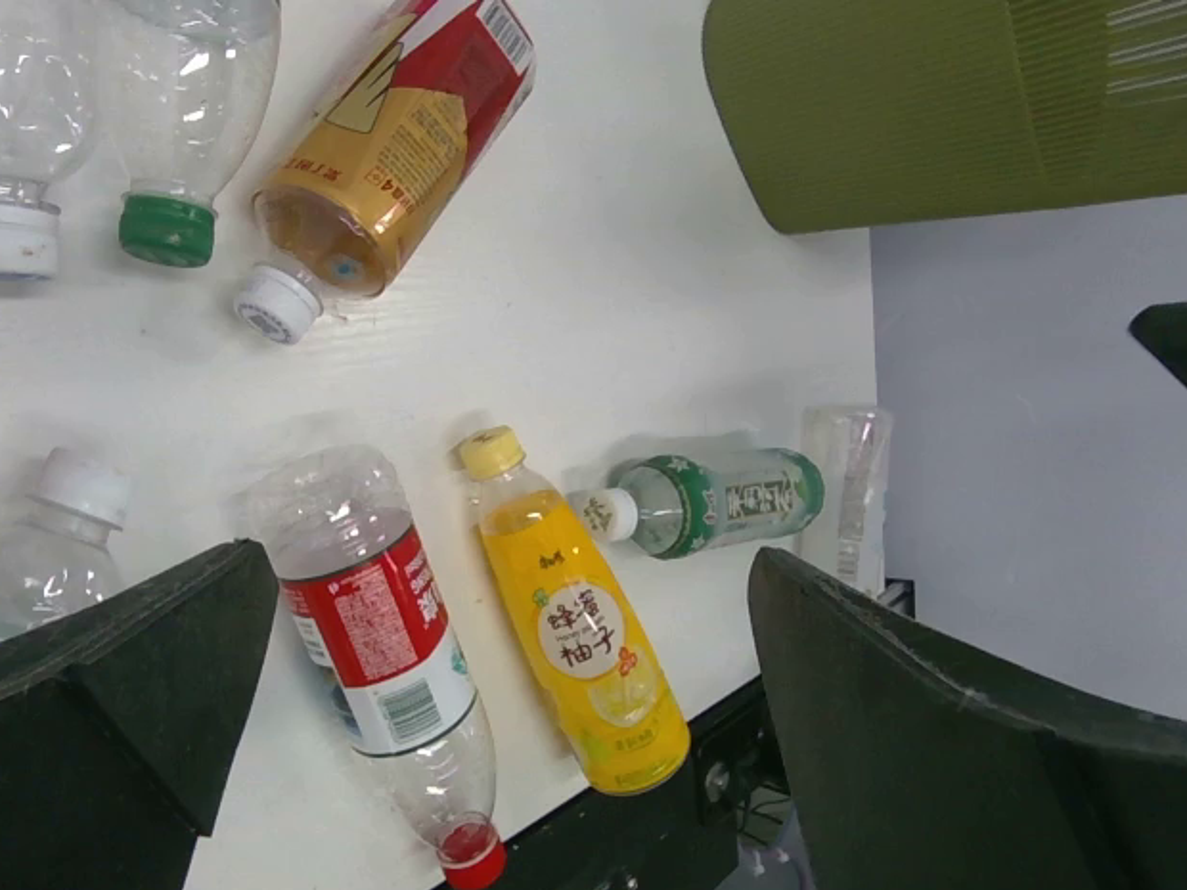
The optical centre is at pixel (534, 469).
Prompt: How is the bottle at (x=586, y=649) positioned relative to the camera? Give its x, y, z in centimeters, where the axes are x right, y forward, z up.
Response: 2.8, 43.6, -9.5

